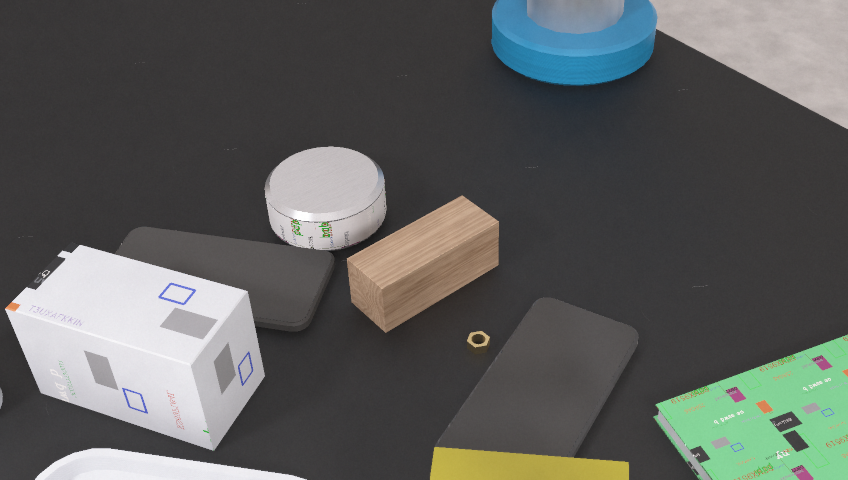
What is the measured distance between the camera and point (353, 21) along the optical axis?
96.8cm

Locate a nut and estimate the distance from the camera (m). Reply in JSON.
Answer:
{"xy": [476, 338], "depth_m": 0.653}

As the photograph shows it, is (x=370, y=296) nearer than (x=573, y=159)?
Yes

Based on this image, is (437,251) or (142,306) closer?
(142,306)

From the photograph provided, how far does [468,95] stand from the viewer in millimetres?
867

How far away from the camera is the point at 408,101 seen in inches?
33.99

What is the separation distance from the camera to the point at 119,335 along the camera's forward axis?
0.56 meters

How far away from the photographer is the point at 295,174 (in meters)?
0.73

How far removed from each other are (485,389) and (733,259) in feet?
0.69

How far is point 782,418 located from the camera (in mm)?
585

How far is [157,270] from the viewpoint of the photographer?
0.60m

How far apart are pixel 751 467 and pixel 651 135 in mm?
328

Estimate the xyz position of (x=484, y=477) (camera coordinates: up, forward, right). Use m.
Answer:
(-0.111, 0.484, 0.028)

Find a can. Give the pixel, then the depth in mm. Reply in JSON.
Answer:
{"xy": [326, 198], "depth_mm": 713}

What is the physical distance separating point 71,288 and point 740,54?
180.3 cm

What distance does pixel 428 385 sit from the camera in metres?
0.63

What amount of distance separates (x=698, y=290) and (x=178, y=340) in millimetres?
339

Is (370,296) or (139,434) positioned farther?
(370,296)

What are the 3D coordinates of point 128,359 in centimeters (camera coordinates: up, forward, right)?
(-6.6, 56.8, -16.3)
